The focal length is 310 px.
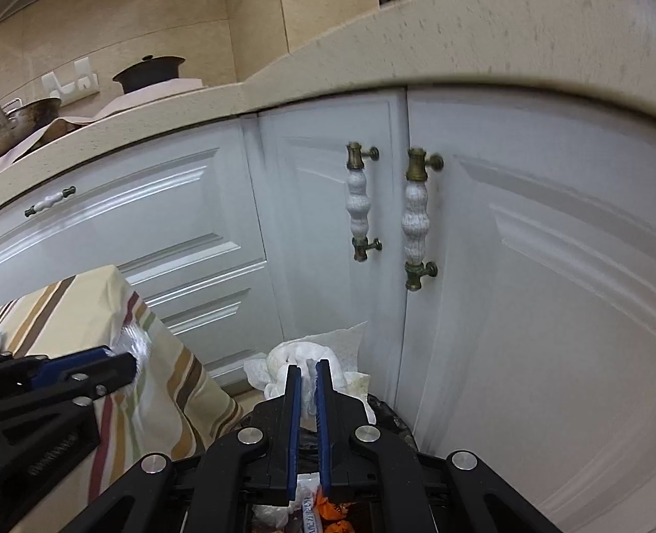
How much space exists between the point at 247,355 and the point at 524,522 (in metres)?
0.78

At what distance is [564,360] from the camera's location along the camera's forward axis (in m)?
0.15

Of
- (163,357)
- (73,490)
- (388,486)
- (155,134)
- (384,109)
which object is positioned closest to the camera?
(388,486)

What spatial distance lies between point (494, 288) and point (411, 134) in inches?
5.31

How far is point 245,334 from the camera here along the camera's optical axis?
727 mm

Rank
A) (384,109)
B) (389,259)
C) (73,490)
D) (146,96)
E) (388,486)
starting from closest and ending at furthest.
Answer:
(388,486), (73,490), (384,109), (389,259), (146,96)

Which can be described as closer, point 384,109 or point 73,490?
point 73,490

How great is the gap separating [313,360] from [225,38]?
1.20 meters

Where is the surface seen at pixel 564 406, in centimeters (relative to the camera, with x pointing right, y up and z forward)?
(16.7, -9.0, 15.3)

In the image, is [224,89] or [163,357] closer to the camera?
[163,357]

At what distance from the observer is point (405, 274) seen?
29.7cm

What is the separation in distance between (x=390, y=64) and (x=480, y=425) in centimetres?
31.1

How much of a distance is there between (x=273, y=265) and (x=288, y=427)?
0.62 metres

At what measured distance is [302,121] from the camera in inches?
15.20

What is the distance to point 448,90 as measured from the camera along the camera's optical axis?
17.8cm

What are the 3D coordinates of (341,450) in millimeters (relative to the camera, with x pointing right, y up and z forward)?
(4, -47, 70)

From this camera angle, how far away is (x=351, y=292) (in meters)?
0.42

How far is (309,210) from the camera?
468mm

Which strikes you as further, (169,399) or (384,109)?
(169,399)

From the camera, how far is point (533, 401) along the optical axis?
180 mm

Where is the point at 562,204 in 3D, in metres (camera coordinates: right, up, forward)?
(0.132, 0.039, 0.136)

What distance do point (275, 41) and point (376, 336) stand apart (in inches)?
27.16

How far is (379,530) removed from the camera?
0.150 feet
